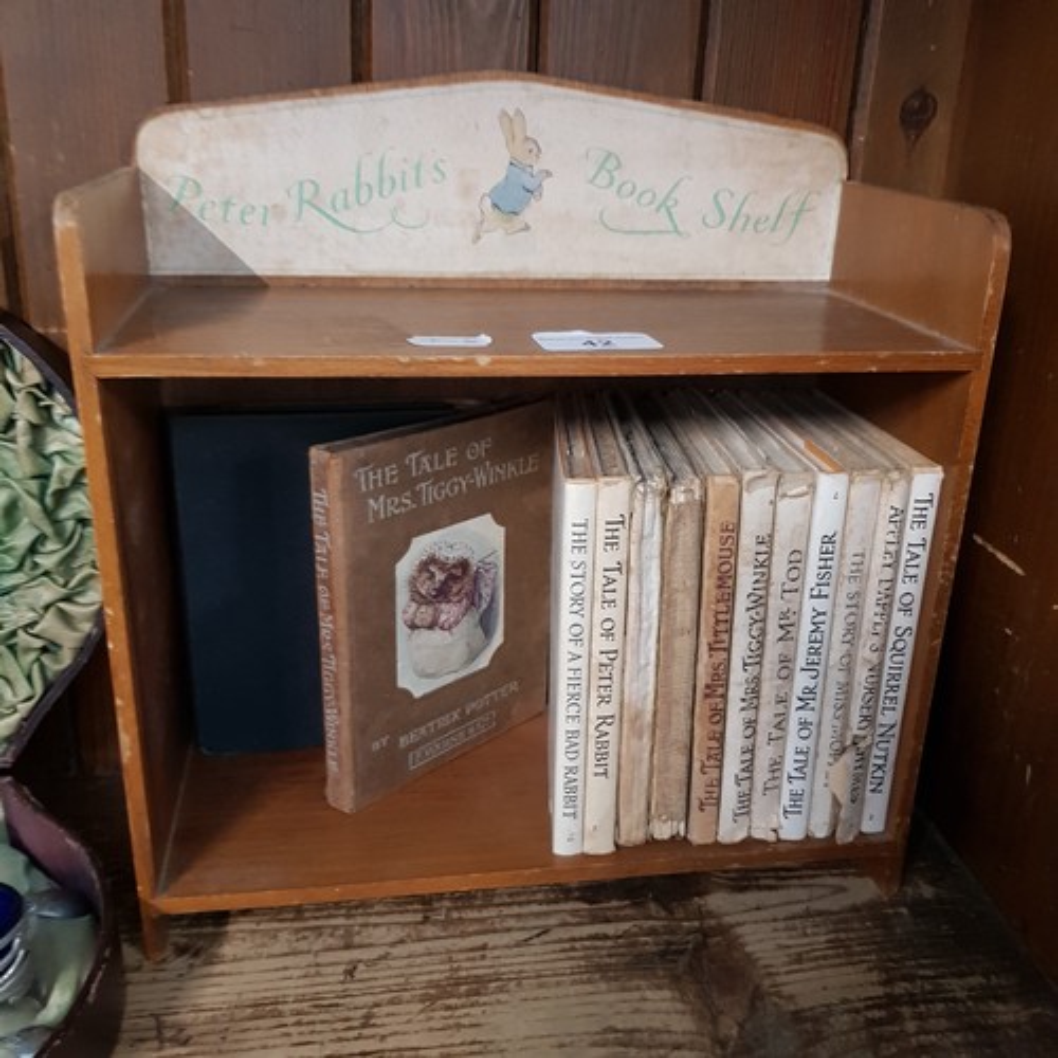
Input: Depth of the dark blue book located at (254,570) from the viewer?
[A] 0.422m [B] 0.654m
Output: [B]
Input: How far into the scene is the hardcover book located at (570,629), counting from the camera?
[A] 0.398m [B] 0.589m
Output: [B]
Input: What is the Euclidean distance between the tan book cover located at (676,633) and the dark blue book located at (254,570)?
[A] 0.174m [B] 0.082m
Output: [A]
Input: Estimate the distance from the camera to the tan book cover located at (676,633).
[A] 3.892m [B] 1.116m [C] 0.597m [D] 2.084m
Output: [C]
Input: What's the range from the camera to the wooden upright side located at (125,506)?
[A] 0.567m [B] 1.199m [C] 0.825m
Output: [A]
Input: depth from camera for the spot at pixel (984,159)
[A] 1.065m [B] 0.633m [C] 0.376m [D] 0.223m
Output: [B]
Input: Would you say the shelf board located at (513,324) sits under 0.28m away from the camera?
[A] Yes [B] No
Output: [B]
Input: Depth estimate for the spot at pixel (100,413), please.
[A] 0.219m [B] 0.141m [C] 0.531m [D] 0.341m
Output: [C]
